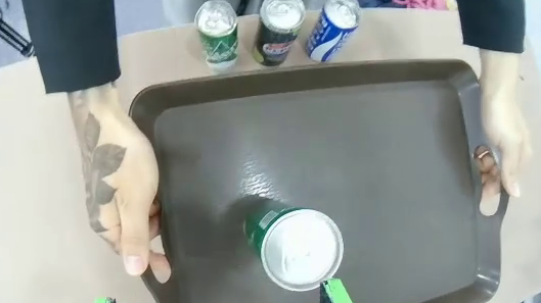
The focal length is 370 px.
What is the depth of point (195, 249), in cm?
36.5
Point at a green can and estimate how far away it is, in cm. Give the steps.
Location: (215, 19)
Edges: (199, 36), (236, 34)
Span in pixels = sqrt((236 - 199)^2 + (36 - 34)^2) = 37 px
Real span ≈ 4.5 cm
Distance from the camera = focal length * real span / span in pixels = 370 * 4.5 / 37 = 45.0 cm
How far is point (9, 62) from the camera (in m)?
1.426
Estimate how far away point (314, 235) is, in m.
0.225
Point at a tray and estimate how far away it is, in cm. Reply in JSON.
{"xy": [367, 144], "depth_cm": 36.6}
